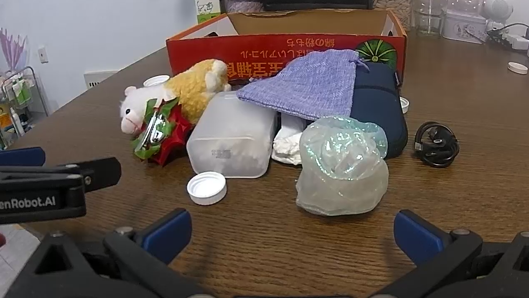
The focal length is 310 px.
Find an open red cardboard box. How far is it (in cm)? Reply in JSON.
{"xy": [285, 53], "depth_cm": 38.8}
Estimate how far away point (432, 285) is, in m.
0.061
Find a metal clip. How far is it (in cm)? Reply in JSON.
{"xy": [159, 135], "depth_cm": 26.5}
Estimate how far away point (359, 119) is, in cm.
26.2
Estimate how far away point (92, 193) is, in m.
0.239
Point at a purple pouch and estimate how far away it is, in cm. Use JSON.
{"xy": [305, 86], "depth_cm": 32.2}
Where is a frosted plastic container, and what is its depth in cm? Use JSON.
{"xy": [233, 137], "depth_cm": 23.4}
